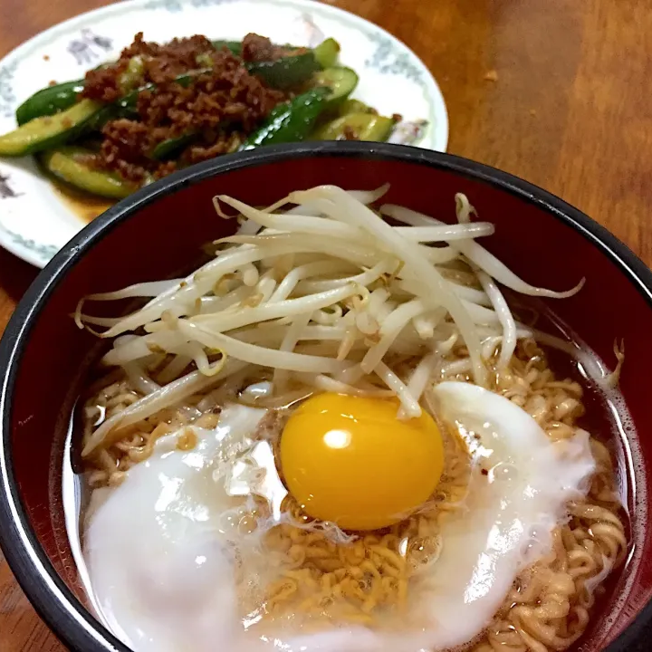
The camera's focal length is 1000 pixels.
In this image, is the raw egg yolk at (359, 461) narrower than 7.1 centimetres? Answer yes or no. yes
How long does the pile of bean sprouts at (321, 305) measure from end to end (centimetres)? roughly 12.3 centimetres
